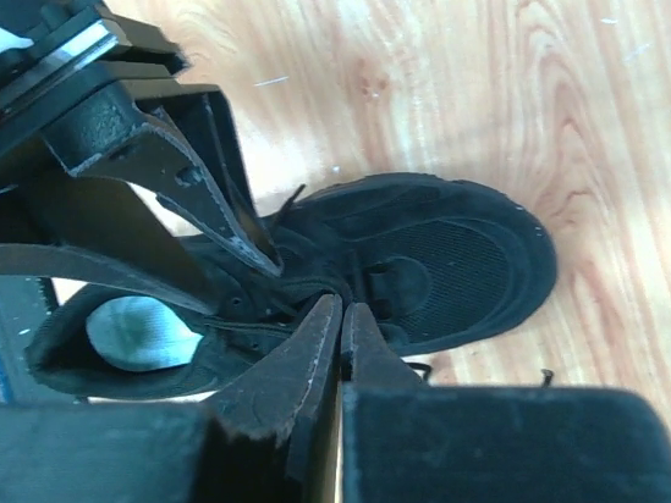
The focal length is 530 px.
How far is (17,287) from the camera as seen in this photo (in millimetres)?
414

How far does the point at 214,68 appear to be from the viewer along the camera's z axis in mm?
348

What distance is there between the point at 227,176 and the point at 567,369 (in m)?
0.22

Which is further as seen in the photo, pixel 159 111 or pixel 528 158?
pixel 528 158

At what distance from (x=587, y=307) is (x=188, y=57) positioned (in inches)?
11.66

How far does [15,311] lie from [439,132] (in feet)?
1.14

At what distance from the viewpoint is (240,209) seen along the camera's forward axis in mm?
199

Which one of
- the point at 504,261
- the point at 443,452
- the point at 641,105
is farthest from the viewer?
the point at 641,105

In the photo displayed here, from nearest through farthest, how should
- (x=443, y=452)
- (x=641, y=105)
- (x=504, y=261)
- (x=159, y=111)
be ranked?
1. (x=443, y=452)
2. (x=159, y=111)
3. (x=504, y=261)
4. (x=641, y=105)

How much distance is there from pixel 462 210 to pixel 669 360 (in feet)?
0.49

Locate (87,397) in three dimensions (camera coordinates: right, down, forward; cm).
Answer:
(-12.6, 7.4, 27.3)

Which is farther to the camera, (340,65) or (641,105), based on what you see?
(340,65)

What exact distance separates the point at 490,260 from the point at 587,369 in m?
0.11

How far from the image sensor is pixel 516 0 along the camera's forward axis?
288 mm

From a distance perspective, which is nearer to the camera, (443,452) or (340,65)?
(443,452)

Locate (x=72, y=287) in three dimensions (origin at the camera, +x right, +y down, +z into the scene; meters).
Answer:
(-0.194, 0.027, 0.400)

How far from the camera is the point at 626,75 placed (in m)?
0.28

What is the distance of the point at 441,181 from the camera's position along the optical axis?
286 millimetres

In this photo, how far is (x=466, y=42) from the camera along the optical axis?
0.30 m

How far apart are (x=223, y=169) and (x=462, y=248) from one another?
4.72 inches

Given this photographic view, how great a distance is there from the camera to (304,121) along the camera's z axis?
33.2 cm

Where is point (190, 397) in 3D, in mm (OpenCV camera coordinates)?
(-76, 76, 280)

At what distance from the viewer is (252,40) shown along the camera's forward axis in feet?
1.11
